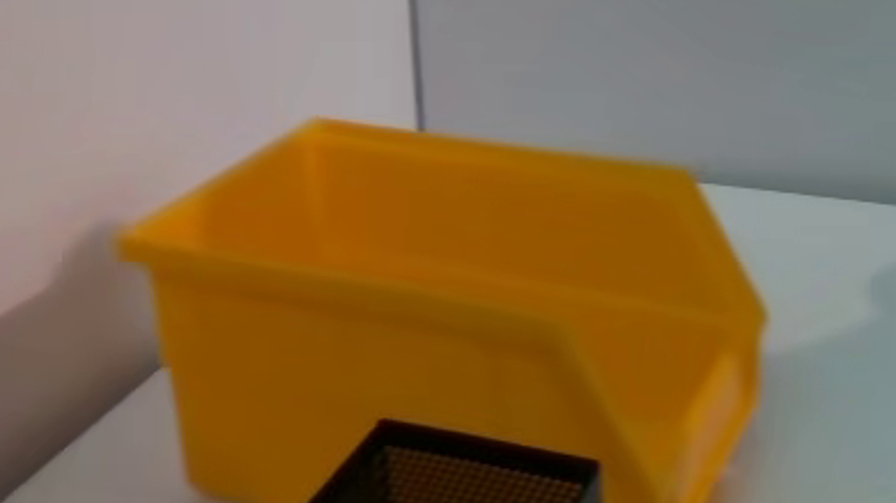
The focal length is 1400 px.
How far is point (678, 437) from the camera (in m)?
0.49
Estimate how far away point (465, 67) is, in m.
0.90
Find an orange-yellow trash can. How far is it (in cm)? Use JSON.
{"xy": [442, 249], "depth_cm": 61.7}
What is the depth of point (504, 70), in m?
0.89
